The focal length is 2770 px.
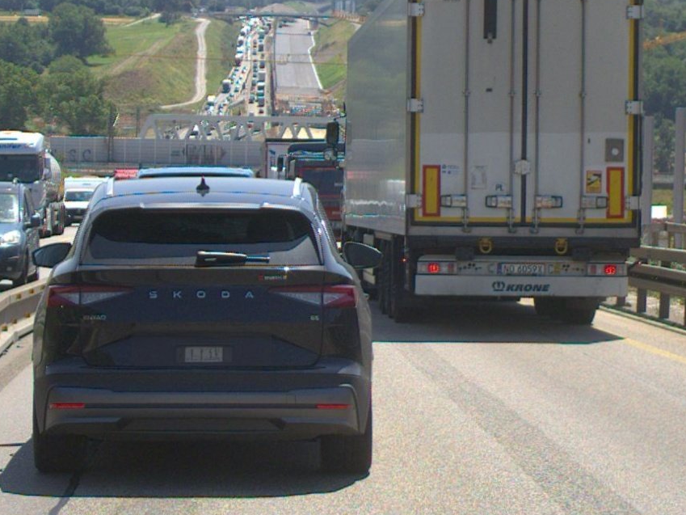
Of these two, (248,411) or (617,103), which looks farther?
(617,103)

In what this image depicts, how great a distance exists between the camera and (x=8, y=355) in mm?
23295

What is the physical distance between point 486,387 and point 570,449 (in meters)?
5.05

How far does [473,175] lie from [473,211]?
15.7 inches

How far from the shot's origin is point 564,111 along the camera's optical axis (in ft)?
99.0

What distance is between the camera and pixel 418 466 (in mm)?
15648

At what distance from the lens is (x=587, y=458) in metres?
16.2

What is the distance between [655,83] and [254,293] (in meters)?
16.7

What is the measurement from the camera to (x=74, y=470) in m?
14.4

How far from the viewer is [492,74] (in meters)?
30.1

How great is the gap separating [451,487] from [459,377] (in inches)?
346

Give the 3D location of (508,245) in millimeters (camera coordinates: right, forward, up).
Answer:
(1799, 30146, 135)

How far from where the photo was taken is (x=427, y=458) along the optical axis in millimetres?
16023

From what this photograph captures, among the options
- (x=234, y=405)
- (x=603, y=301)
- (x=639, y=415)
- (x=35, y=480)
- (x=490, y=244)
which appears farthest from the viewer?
(x=603, y=301)

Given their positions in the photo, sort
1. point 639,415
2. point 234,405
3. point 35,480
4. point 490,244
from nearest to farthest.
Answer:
point 234,405
point 35,480
point 639,415
point 490,244

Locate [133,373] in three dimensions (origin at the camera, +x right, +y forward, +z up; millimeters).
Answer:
(-1041, 13768, -574)

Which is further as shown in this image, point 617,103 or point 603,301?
point 603,301

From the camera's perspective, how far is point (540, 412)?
767 inches

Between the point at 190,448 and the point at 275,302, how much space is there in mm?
933

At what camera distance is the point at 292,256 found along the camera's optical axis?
13915mm

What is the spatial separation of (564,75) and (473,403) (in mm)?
10355

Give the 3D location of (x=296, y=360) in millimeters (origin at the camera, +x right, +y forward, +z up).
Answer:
(-236, 13837, -512)

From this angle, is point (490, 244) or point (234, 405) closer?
point (234, 405)
